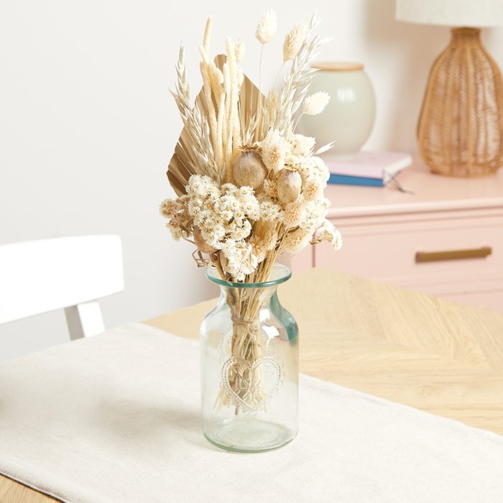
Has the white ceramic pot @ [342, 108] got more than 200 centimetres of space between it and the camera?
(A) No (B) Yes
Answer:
(B) Yes
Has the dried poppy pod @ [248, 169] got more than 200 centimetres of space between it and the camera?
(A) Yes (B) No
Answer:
(B) No
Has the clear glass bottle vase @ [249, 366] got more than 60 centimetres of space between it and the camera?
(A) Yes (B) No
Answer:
(A) Yes
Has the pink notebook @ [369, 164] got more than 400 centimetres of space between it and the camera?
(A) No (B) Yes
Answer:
(A) No
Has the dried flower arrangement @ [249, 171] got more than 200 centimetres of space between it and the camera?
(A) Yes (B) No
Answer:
(B) No
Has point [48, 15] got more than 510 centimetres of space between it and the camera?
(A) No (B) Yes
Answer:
(A) No
